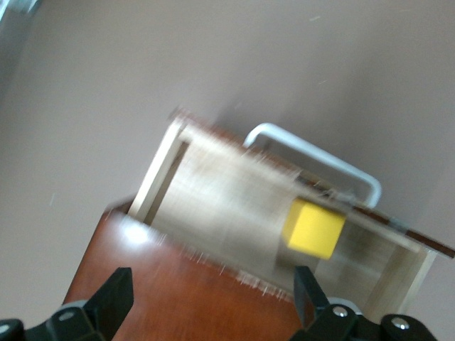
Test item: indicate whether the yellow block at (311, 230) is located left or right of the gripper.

right

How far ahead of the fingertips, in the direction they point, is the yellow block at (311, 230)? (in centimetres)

13.8 centimetres

